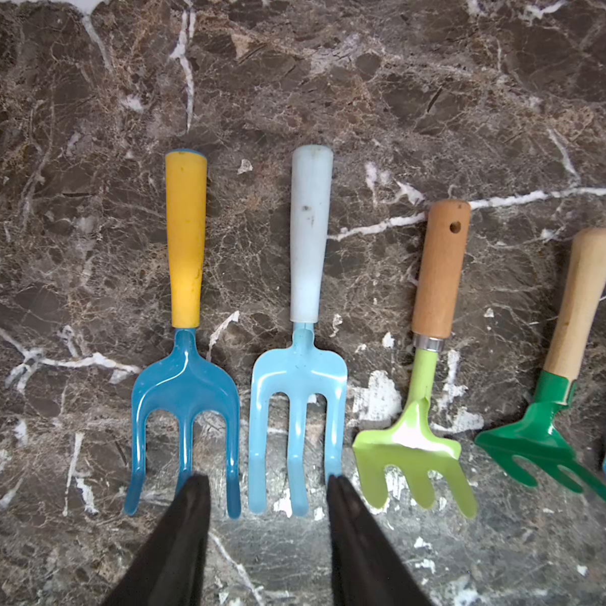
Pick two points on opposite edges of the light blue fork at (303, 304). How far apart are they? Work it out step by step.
True span ≈ 21.4 cm
Opposite edges: (291, 509), (313, 145)
Span in pixels = √((313 - 291)² + (509 - 145)²) = 365 px
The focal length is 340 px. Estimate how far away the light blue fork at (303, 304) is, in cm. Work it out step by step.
Depth = focal length × true span / span in pixels = 340 × 21.4 / 365 = 19.9 cm
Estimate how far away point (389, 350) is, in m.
0.232
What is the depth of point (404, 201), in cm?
22.8
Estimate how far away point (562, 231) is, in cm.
23.0
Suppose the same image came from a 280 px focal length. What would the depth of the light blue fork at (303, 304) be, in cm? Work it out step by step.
Depth = focal length × true span / span in pixels = 280 × 21.4 / 365 = 16.4 cm
